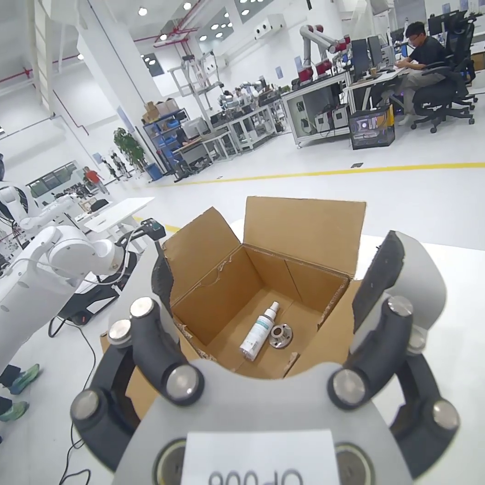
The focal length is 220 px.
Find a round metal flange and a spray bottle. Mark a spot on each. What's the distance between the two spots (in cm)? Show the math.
Round metal flange: pixel (280, 337), depth ~ 47.2 cm
Spray bottle: pixel (257, 335), depth ~ 47.6 cm
Gap across the image ~ 4.9 cm
Depth gap = 47.6 - 47.2 = 0.4 cm
Distance = sqrt(gap across the image**2 + depth gap**2) = sqrt(4.9**2 + 0.4**2) = 4.9 cm
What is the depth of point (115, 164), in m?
6.242
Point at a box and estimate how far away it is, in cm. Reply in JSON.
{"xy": [296, 256], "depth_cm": 43.7}
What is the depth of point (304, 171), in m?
2.926
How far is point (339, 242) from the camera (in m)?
0.364
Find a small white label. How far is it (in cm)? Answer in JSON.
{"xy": [286, 457], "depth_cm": 4.5}
